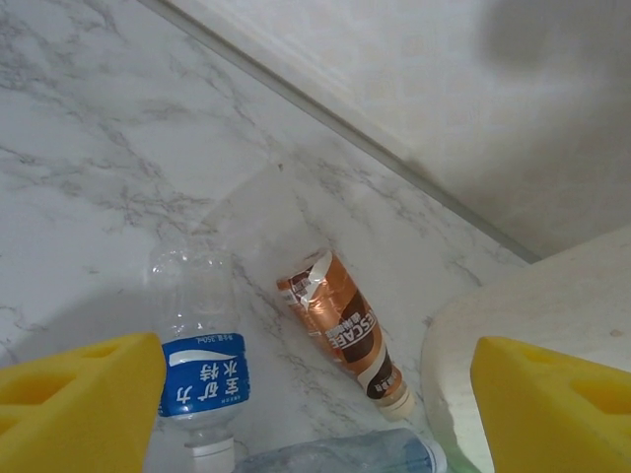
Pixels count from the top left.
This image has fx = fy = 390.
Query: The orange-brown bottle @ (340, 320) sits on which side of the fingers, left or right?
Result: right
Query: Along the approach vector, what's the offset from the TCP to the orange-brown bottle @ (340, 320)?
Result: 17.1 centimeters
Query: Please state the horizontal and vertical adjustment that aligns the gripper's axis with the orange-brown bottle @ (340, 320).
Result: right by 1.7 centimeters, then down by 14.3 centimeters
